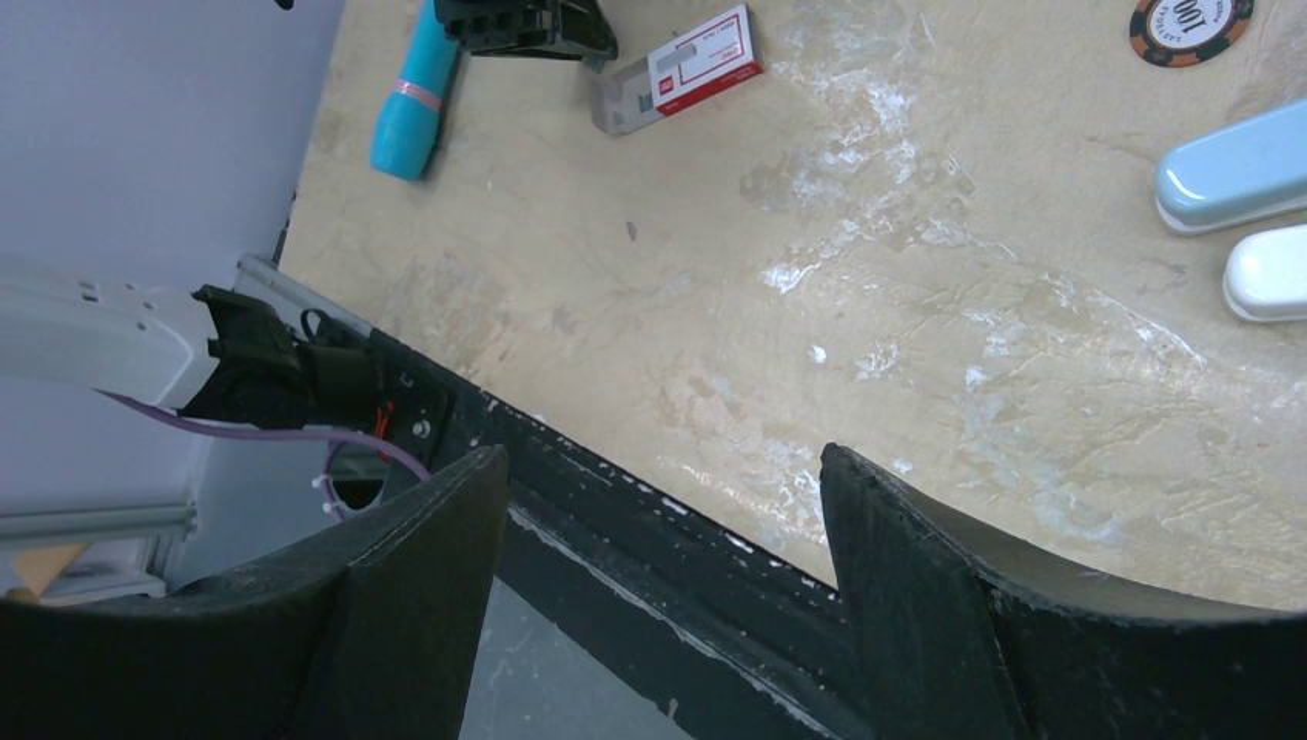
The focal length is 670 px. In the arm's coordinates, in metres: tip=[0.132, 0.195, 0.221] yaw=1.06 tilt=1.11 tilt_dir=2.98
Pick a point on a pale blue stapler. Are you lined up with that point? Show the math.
Pale blue stapler: pixel (1232, 178)
Going straight down, the gripper lands at: (912, 500)
Gap right in the picture: about 0.128 m
Gap up in the picture: about 0.109 m
Picture right, in the arm's axes = (cos(yaw), sin(yaw)) = (cos(1.06), sin(1.06)) = (0.489, 0.872)
Picture up, in the arm's axes = (-sin(yaw), cos(yaw)) = (-0.872, 0.489)
Move = gap right * picture right + gap up * picture up = 0.128 * (0.489, 0.872) + 0.109 * (-0.872, 0.489) = (-0.032, 0.165) m
New position = tip + move = (0.132, 0.195) + (-0.032, 0.165) = (0.100, 0.360) m
Length of the move = sqrt((-0.032)^2 + 0.165^2) = 0.168 m
Lined up (within 0.02 m)? 0.168 >= 0.02, so no
